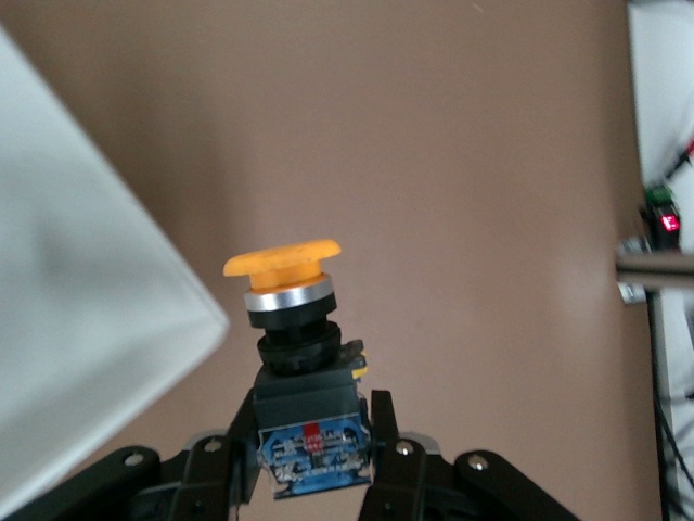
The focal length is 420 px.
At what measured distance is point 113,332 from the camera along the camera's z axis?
0.302m

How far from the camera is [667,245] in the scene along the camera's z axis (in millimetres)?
495

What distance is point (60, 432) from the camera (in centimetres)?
22.4

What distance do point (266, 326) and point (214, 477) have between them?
0.152 ft

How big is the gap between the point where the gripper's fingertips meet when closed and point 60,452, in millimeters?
136

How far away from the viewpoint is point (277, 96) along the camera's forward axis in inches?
16.97

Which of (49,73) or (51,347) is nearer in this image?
(51,347)

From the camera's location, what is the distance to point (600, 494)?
516 millimetres

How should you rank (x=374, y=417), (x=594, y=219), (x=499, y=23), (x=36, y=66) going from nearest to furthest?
(x=374, y=417), (x=36, y=66), (x=499, y=23), (x=594, y=219)

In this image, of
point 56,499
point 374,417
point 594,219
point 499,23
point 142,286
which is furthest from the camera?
point 594,219

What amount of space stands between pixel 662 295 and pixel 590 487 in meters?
0.254

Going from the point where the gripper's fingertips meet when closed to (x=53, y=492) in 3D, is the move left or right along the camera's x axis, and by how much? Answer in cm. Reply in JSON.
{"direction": "left", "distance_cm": 6.1}

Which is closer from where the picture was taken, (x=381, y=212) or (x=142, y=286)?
(x=142, y=286)

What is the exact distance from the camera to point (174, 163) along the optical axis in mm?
416

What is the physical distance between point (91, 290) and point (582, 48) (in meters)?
0.569

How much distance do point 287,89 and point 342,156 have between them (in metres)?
0.088

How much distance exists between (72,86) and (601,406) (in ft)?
2.234

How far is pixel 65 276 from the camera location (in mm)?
304

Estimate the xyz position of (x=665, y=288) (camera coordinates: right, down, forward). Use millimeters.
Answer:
(354, 29, 466)

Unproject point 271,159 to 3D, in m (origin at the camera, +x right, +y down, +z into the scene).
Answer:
(-0.081, -0.106, 0.432)

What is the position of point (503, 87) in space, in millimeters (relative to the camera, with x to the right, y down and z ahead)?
(175, -199, 474)

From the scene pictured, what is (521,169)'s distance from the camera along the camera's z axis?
0.482 meters

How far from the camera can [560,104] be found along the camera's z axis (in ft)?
1.599

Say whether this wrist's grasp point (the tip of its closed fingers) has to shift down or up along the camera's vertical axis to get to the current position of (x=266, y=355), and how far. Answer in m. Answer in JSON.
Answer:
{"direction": "up", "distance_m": 0.029}

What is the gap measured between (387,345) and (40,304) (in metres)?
0.317

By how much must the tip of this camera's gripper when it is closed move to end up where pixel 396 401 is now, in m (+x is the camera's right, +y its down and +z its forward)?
(0.063, 0.095, 0.302)

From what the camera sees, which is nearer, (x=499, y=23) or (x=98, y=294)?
(x=98, y=294)
